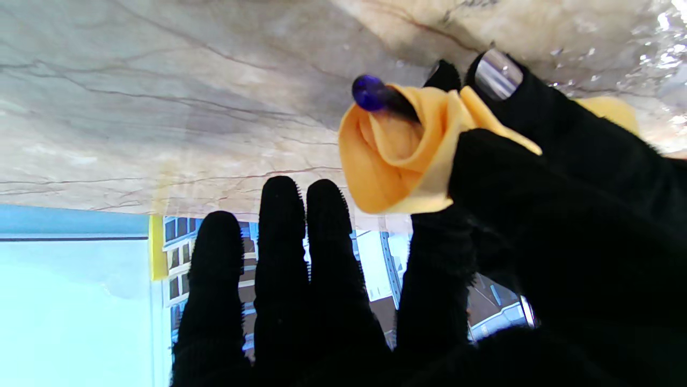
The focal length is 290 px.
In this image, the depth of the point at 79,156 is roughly 17 centimeters.
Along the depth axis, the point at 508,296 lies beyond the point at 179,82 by 71 centimeters.
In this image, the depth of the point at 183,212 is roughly 29 centimeters.
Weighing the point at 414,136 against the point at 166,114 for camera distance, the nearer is the point at 414,136.
